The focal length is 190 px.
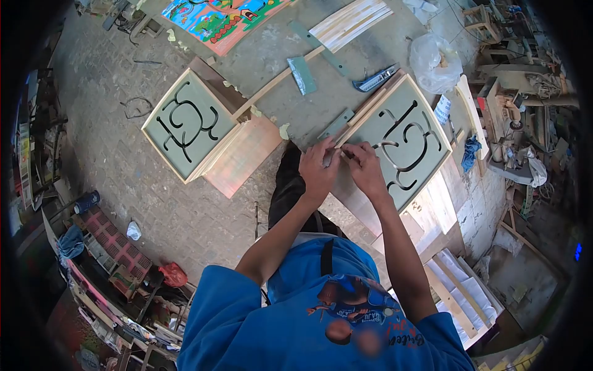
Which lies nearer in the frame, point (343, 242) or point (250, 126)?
point (343, 242)

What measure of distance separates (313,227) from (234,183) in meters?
0.48

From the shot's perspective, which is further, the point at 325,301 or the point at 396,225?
the point at 396,225

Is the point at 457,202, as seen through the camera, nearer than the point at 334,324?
No

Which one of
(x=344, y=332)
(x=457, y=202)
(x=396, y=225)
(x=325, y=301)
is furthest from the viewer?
(x=457, y=202)

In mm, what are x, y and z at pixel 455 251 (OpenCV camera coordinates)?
(1964, 843, 1685)

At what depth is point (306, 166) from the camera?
1.361ft

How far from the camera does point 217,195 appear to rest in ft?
4.05

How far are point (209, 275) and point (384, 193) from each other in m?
0.36

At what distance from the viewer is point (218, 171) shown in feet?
2.62

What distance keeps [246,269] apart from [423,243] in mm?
638

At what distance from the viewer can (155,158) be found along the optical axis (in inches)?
41.62

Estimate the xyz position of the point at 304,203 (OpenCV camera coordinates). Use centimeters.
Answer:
(0.7, 4.1, 41.0)

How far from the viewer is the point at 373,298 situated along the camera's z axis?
0.818 ft

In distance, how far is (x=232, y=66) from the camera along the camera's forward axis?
36.0cm

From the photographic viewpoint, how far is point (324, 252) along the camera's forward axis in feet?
1.26

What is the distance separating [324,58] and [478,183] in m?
2.13

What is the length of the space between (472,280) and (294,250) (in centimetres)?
221.9

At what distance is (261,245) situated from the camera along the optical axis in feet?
1.20

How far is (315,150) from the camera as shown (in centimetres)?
40.5

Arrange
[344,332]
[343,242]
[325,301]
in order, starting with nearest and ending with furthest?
[344,332] < [325,301] < [343,242]

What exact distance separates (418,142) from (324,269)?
0.43 m

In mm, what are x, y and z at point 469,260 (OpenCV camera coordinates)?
(2307, 1029, 1656)
